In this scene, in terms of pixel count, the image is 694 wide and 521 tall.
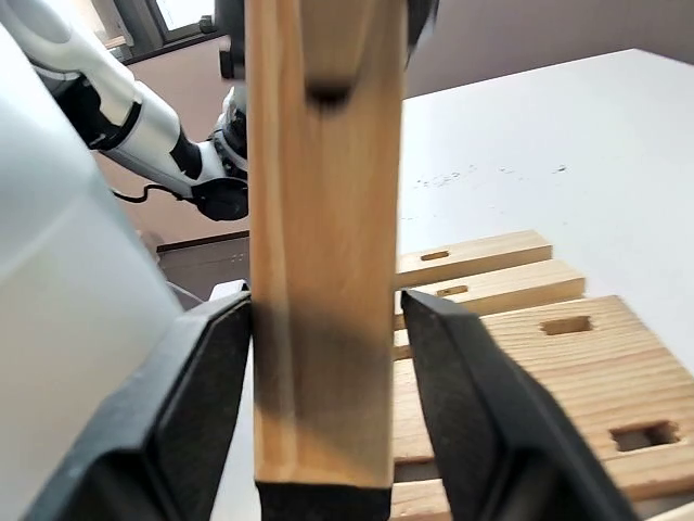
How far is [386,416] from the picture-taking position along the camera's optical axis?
3.72 inches

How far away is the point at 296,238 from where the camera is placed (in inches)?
3.55

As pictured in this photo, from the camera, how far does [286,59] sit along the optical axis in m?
0.09

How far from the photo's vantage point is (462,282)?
1.014ft

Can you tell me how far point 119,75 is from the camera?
0.31 m

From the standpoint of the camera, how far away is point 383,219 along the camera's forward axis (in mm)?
91

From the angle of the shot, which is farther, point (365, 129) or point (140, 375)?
point (365, 129)

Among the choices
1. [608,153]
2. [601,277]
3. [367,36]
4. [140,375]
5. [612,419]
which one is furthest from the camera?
[608,153]

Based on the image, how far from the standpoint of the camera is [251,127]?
3.59 inches

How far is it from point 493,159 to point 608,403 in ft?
1.32

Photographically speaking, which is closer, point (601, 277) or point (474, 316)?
point (474, 316)

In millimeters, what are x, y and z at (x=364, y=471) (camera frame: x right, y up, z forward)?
(7, -56, 96)

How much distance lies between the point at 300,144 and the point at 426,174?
469mm

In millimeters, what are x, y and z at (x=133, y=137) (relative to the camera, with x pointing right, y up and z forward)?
(-211, 145, 337)

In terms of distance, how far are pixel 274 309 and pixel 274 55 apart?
0.07m

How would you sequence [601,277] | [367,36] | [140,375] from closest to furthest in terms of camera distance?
[140,375] < [367,36] < [601,277]

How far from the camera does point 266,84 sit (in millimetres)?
88

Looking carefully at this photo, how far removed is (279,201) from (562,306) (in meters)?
0.26

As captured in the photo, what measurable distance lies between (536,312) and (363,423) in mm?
223

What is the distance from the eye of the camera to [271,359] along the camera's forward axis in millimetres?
92

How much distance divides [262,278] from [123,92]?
343mm

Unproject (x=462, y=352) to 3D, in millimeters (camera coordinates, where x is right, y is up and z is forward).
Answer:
(24, -15, 66)

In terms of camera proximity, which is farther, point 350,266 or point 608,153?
point 608,153
